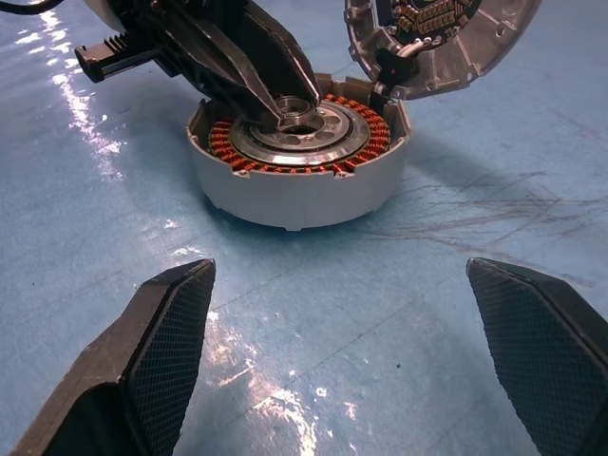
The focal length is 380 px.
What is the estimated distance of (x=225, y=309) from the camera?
0.132 metres

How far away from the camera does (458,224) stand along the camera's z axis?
0.157 metres

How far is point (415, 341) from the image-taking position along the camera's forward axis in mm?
121

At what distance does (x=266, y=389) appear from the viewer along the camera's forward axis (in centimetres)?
11.2

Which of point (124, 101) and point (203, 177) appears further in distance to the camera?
point (124, 101)

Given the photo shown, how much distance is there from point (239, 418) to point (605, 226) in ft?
0.532

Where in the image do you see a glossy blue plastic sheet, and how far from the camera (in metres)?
[446,238], 0.152 metres

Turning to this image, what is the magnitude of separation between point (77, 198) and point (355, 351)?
0.145 m

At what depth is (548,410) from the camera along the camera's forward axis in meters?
0.072

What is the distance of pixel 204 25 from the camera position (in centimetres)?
15.6

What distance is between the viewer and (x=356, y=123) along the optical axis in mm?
165

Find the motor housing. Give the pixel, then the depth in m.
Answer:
(296, 180), 0.130 m

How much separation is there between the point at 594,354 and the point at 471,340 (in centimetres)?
6.1

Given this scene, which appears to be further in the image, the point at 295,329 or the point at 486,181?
the point at 486,181

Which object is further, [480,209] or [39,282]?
[480,209]

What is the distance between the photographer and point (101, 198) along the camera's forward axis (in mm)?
175

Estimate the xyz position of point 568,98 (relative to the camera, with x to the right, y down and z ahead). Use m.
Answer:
(0.168, -0.081, 0.231)

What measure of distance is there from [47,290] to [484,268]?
148mm

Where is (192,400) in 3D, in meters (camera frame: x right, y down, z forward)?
(-0.031, 0.051, 0.110)
